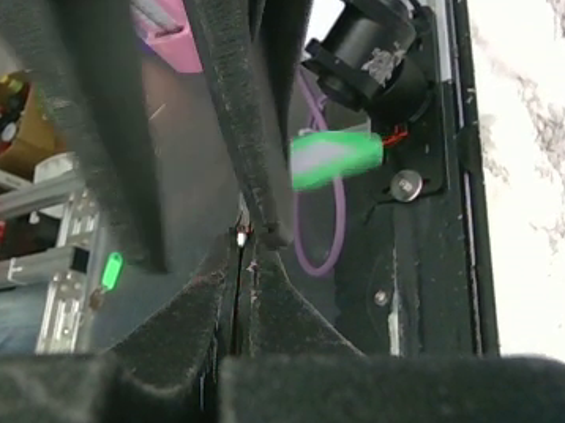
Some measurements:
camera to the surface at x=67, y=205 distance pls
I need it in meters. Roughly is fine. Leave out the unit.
0.89
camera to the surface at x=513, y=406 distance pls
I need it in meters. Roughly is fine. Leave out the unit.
0.03
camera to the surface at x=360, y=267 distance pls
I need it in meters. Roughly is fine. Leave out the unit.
0.56
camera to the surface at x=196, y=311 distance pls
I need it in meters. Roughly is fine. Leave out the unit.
0.10
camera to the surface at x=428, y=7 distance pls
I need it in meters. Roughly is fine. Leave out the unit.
0.60
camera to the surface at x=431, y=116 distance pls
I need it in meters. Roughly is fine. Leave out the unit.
0.56
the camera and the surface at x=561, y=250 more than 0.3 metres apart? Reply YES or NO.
YES
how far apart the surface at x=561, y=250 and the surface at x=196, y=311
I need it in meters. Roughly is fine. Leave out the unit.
0.43
